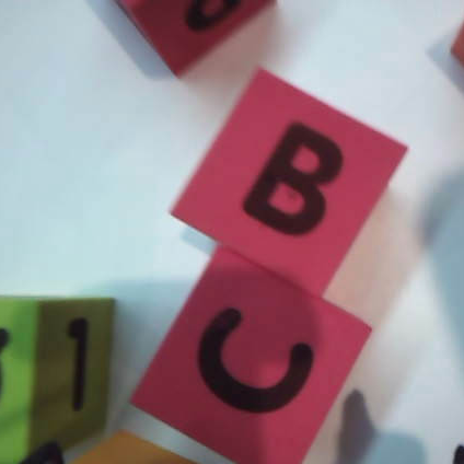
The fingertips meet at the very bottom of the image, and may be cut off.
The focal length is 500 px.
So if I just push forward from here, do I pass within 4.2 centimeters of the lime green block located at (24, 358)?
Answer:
No
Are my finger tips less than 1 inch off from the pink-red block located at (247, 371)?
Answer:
No
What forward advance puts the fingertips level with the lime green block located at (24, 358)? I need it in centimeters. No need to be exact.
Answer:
5
